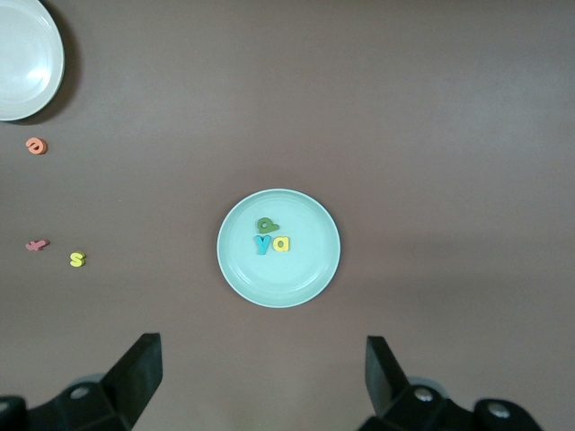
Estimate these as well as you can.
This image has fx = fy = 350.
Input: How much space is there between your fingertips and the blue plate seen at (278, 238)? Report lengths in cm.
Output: 41.2 centimetres
